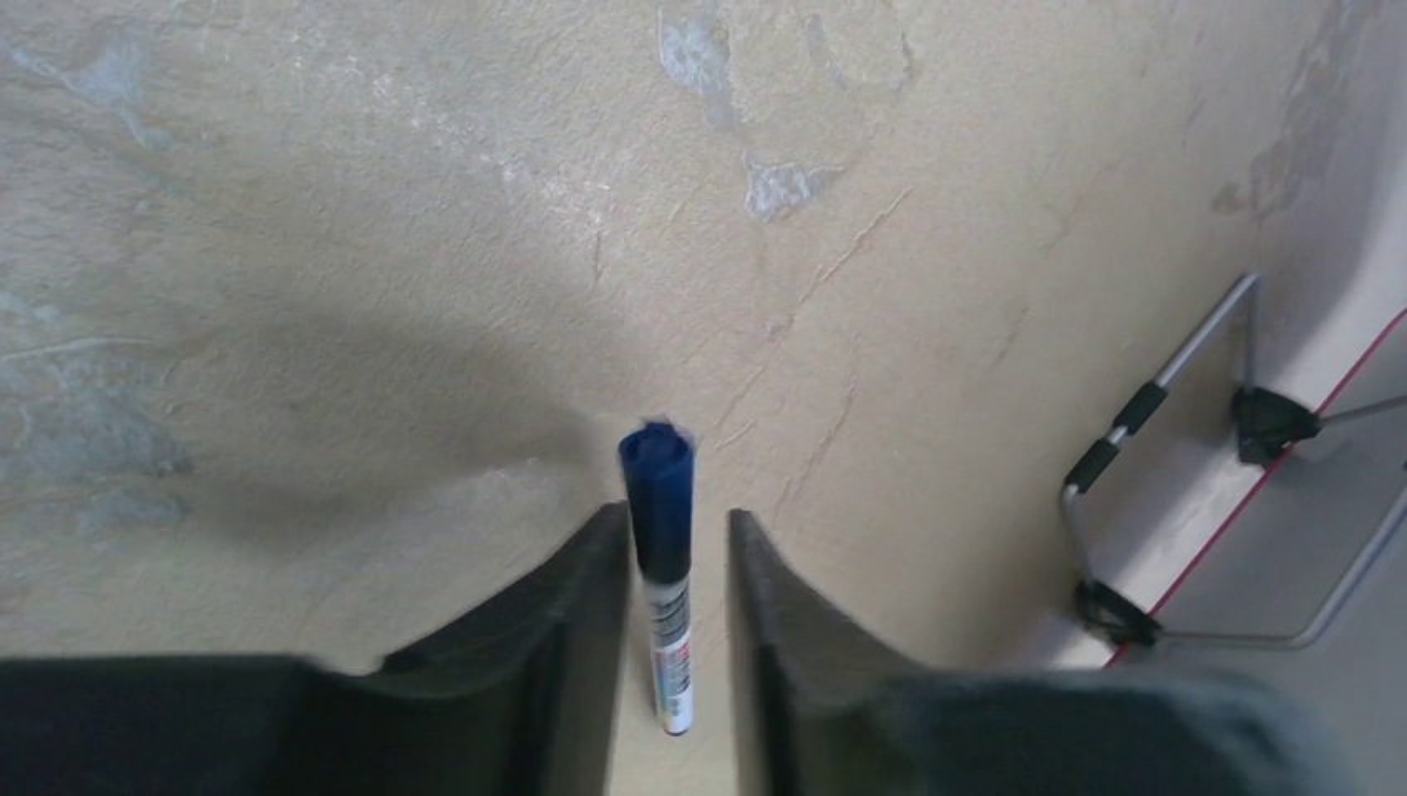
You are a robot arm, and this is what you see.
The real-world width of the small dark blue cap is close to 1 cm.
